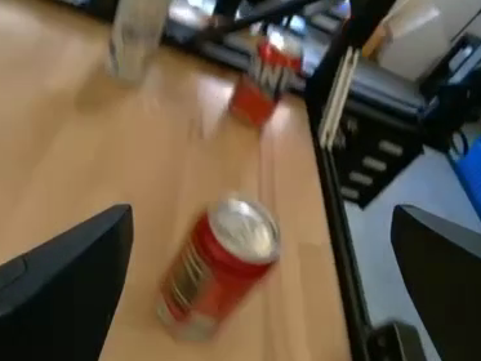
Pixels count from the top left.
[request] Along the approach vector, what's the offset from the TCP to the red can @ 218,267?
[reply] ~13.4 centimeters.
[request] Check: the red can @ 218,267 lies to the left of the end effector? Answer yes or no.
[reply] Yes.
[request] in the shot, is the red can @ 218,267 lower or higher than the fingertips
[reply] Lower.
